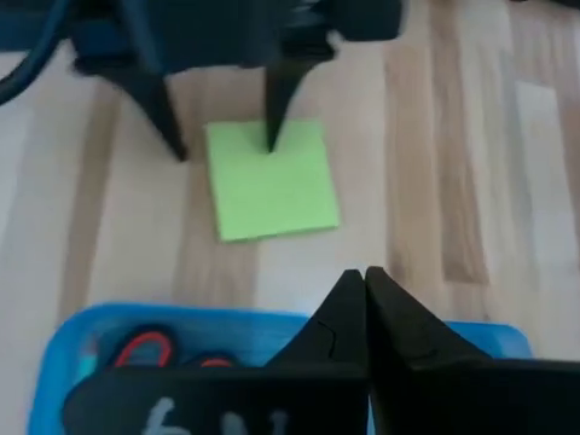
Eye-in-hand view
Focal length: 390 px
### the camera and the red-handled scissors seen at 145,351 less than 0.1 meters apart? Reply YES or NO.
NO

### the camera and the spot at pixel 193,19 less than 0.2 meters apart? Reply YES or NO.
YES

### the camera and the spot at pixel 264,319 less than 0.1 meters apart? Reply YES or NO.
NO

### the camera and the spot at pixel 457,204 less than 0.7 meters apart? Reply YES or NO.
YES

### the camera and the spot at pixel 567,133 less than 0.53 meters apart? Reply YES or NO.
YES

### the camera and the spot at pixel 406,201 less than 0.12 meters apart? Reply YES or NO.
NO

